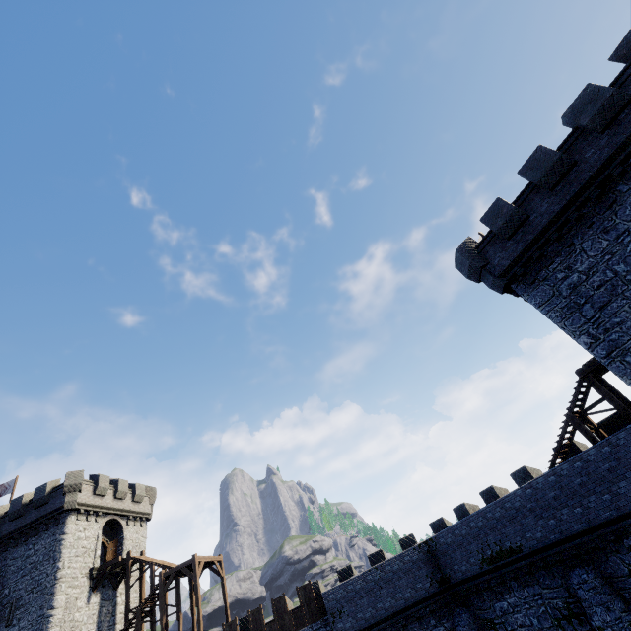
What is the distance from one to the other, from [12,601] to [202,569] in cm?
1415

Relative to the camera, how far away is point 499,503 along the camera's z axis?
59.6 feet

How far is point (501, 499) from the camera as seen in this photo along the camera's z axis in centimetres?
1809

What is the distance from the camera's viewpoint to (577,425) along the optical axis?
16312 millimetres

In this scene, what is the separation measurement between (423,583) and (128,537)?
29041 millimetres

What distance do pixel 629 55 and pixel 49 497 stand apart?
4821 cm

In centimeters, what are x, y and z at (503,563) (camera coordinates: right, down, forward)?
(1052, 1389, 1767)

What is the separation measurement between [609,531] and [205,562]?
2765cm

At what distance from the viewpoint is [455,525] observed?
20.2 meters

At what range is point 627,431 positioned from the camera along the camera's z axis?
14.0 m

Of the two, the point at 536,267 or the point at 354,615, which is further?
the point at 354,615

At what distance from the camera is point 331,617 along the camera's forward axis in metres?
21.1

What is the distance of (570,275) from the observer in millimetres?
13758

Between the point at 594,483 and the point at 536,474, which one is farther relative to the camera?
the point at 536,474

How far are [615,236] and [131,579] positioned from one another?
147 feet

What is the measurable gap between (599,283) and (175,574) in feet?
110

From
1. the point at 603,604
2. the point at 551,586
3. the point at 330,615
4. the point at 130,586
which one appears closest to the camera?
the point at 603,604

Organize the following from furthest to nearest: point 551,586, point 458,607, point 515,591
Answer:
point 458,607 → point 515,591 → point 551,586

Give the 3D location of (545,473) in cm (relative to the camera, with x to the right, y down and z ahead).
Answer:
(1199, 824, 1644)

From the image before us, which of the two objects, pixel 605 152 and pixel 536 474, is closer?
pixel 605 152

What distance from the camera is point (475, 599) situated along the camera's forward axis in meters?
19.2

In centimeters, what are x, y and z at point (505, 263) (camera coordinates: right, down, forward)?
(941, -257, 1564)

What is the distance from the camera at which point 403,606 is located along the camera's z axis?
800 inches
